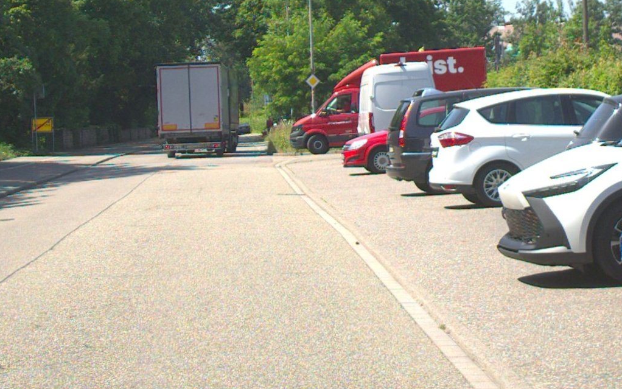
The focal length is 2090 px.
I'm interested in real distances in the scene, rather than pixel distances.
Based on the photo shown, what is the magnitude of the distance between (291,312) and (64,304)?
1979 millimetres

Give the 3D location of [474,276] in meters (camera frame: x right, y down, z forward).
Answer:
(1.45, 0.72, 18.56)

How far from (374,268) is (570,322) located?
5544 millimetres

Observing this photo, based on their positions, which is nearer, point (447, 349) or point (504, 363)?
point (504, 363)

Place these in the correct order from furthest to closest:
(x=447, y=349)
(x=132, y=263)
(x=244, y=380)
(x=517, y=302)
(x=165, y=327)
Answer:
1. (x=132, y=263)
2. (x=517, y=302)
3. (x=165, y=327)
4. (x=447, y=349)
5. (x=244, y=380)

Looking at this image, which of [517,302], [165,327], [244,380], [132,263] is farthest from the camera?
[132,263]

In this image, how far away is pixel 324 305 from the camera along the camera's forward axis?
644 inches

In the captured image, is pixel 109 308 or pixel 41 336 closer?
pixel 41 336

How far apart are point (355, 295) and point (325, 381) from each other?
5363 mm

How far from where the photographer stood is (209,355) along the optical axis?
13172mm

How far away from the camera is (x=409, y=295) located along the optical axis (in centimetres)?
1731

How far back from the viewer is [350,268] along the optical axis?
65.3 ft

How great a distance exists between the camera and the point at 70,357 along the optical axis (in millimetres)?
13117

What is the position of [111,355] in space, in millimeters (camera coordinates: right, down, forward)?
(-1257, 1011, 13166)

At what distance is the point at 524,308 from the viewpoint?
1567 centimetres

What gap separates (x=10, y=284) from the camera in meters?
18.8

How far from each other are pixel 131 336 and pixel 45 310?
217cm

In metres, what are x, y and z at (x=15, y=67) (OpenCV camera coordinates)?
(-11.22, -4.76, 78.94)

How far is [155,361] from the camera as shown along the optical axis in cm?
1274

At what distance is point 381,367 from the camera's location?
12.5m

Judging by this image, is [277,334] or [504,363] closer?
[504,363]

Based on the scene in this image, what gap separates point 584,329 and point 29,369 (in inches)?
154

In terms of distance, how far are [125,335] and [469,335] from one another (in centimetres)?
235
